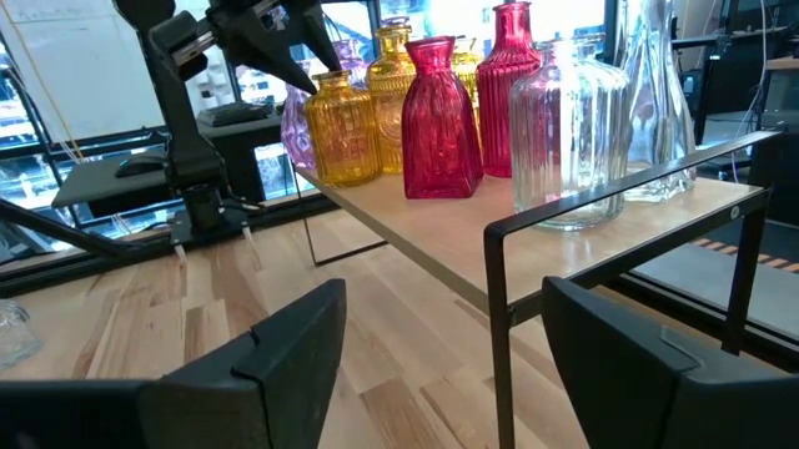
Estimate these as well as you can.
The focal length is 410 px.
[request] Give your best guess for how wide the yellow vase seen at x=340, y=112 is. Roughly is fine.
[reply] 57 mm.
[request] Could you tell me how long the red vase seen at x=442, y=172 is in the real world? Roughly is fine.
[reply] 110 mm.
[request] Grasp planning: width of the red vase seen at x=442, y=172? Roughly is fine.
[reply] 51 mm.
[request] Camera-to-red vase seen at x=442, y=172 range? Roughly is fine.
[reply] 295 mm.
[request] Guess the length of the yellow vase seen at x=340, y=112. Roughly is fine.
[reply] 97 mm.
